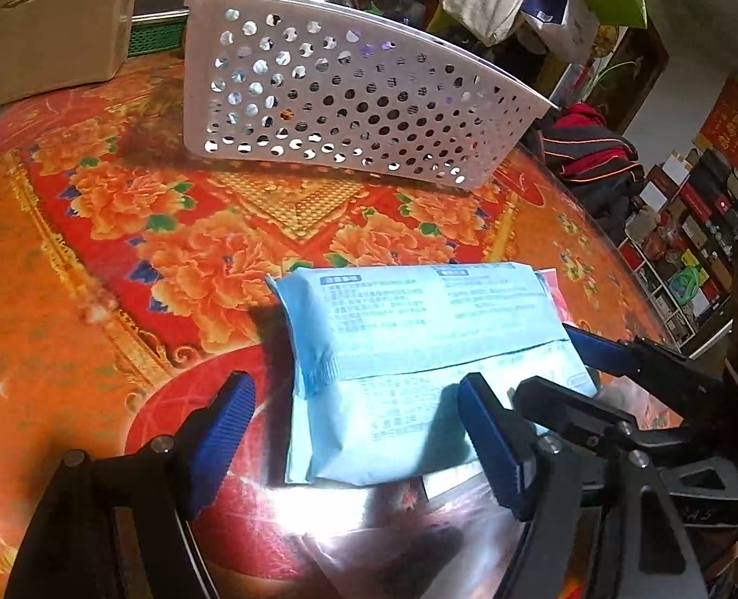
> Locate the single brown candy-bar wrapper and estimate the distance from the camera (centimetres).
can't see any single brown candy-bar wrapper
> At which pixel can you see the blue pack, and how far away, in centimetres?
<414, 357>, 12.2 centimetres
